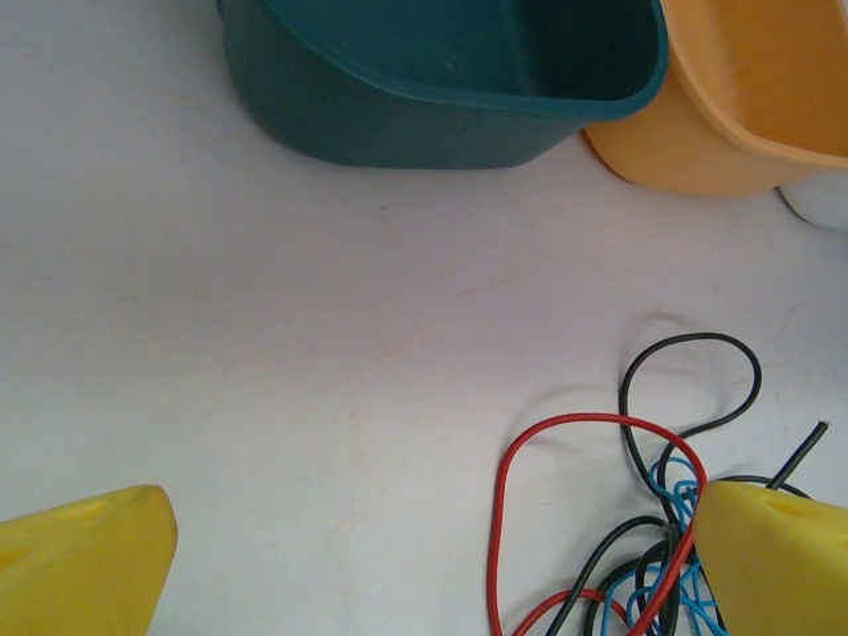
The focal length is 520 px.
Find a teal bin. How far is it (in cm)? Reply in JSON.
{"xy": [358, 82], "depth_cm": 13.1}
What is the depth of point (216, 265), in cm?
16.6
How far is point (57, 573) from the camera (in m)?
0.07
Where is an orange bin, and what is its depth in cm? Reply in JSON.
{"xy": [717, 115], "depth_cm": 20.2}
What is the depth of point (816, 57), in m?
0.29
